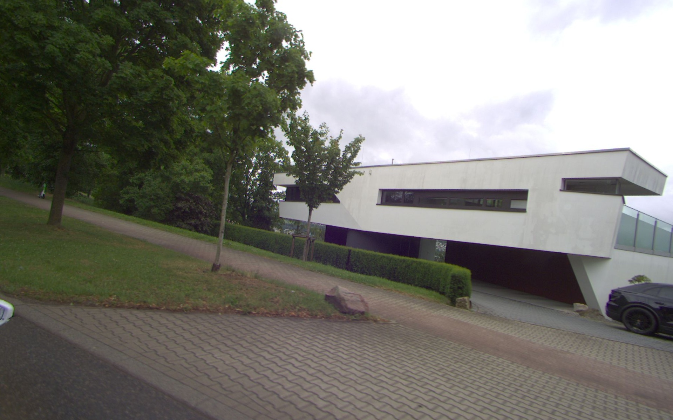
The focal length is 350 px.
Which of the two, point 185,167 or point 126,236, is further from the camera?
point 185,167

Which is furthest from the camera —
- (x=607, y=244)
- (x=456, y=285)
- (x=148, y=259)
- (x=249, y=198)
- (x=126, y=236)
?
(x=249, y=198)

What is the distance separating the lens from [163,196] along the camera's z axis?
25.1 meters

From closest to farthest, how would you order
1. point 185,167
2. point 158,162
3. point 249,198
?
1. point 158,162
2. point 185,167
3. point 249,198

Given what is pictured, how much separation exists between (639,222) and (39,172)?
43.7 m

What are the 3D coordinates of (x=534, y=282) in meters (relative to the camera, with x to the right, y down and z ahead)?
(11.36, 3.55, 20.04)

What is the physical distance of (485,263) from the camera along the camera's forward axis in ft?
77.9

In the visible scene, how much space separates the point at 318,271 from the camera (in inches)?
439

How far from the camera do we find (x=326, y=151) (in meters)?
13.1

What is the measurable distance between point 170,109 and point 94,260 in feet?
14.4

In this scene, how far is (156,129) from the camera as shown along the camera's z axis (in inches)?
370

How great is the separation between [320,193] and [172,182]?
658 inches

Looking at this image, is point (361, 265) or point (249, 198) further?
point (249, 198)

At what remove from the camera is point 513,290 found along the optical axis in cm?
2048

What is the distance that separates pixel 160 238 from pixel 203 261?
5.35m

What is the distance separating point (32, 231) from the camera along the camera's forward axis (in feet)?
28.7

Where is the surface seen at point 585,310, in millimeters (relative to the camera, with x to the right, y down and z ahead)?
(10220, 3630, 14258)

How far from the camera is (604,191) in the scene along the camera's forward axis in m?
16.7

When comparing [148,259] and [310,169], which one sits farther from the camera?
[310,169]

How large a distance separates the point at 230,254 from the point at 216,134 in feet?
19.3

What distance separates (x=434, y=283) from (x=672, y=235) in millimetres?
14298

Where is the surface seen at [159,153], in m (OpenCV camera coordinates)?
(-5.03, -1.79, 9.76)

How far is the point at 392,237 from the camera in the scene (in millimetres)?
25547
